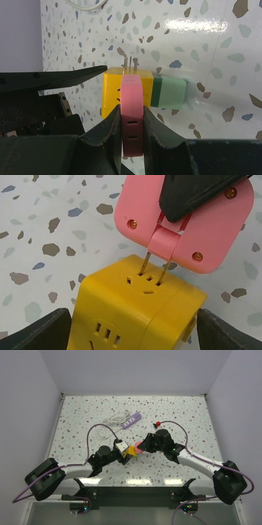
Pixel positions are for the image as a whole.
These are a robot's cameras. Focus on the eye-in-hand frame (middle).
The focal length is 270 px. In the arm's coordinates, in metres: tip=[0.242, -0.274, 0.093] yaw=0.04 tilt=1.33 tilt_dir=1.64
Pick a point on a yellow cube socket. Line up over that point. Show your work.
Yellow cube socket: pixel (130, 330)
Spot straight below the gripper: (132, 314)
Gap right in the picture ≈ 0.001 m
Gap up in the picture ≈ -0.011 m
Picture right, in the arm's axes = (cos(yaw), sin(yaw)) = (cos(0.04), sin(0.04)) = (0.999, 0.040)
Picture up, in the arm's axes = (-sin(yaw), cos(yaw)) = (-0.040, 0.999)
Move = gap right × picture right + gap up × picture up = 0.001 × (0.999, 0.040) + (-0.011) × (-0.040, 0.999) = (0.001, -0.011) m
Goal = tip + move = (0.242, -0.274) + (0.001, -0.011) = (0.243, -0.285) m
Length of the move = √(0.001² + (-0.011)²) = 0.011 m
Lined up before moving (within 0.02 m)? 0.011 < 0.02, so yes
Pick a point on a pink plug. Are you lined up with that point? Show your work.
Pink plug: pixel (212, 234)
Spot straight below the gripper: (132, 314)
Gap right in the picture ≈ 0.043 m
Gap up in the picture ≈ 0.030 m
Picture right, in the arm's axes = (cos(yaw), sin(yaw)) = (cos(0.04), sin(0.04)) = (0.999, 0.040)
Picture up, in the arm's axes = (-sin(yaw), cos(yaw)) = (-0.040, 0.999)
Move = gap right × picture right + gap up × picture up = 0.043 × (0.999, 0.040) + 0.030 × (-0.040, 0.999) = (0.042, 0.032) m
Goal = tip + move = (0.242, -0.274) + (0.042, 0.032) = (0.284, -0.242) m
Length of the move = √(0.042² + 0.032²) = 0.053 m
Lined up (within 0.02 m)? 0.053 ≥ 0.02, so no
